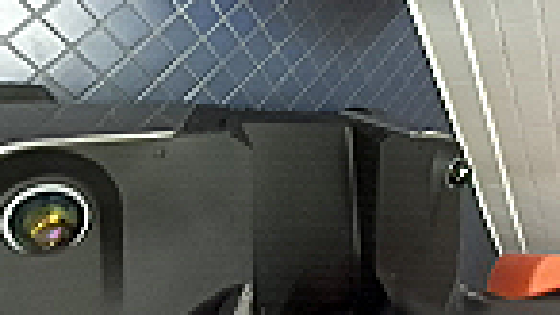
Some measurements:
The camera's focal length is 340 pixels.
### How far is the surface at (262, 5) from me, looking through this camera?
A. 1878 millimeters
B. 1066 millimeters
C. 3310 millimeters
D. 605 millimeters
D. 605 millimeters

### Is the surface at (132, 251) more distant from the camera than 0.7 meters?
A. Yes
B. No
B. No

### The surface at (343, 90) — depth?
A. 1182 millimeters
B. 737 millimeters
B. 737 millimeters

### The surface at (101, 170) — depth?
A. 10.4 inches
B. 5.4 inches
A. 10.4 inches

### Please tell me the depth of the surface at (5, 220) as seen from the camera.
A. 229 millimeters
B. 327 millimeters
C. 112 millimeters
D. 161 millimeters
A. 229 millimeters

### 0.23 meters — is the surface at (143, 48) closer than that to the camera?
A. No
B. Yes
A. No

